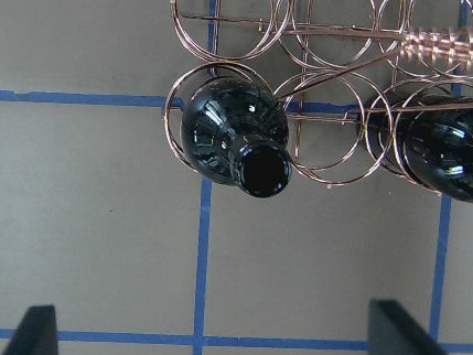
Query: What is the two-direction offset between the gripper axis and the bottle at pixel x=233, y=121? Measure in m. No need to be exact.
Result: 0.03 to the right / 0.04 up
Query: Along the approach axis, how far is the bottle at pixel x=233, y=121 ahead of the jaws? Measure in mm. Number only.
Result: 165
